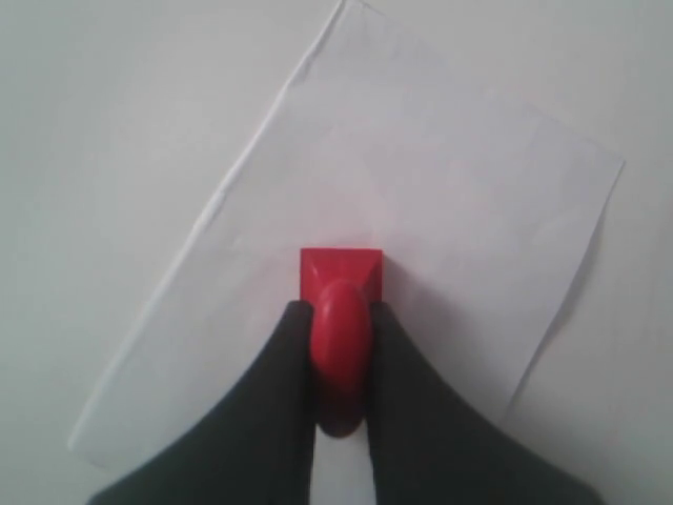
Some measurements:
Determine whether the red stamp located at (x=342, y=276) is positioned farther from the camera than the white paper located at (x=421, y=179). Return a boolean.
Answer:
False
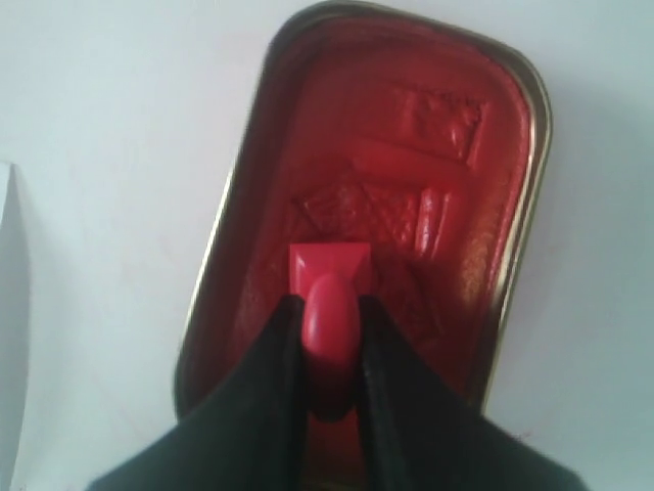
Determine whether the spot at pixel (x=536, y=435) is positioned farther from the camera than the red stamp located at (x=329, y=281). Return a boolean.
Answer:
True
